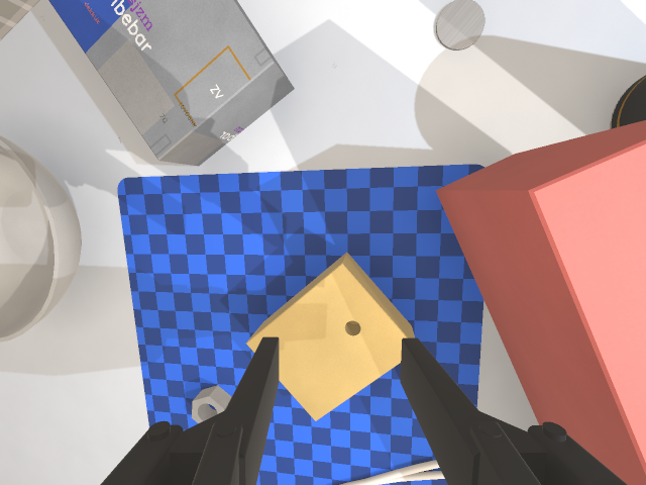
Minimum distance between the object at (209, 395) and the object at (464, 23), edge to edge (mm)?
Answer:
280
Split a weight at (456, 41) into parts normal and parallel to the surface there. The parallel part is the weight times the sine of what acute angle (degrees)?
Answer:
0
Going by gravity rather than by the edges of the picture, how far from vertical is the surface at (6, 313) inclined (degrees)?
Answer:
33
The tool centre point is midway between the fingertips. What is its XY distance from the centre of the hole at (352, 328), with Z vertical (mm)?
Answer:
11
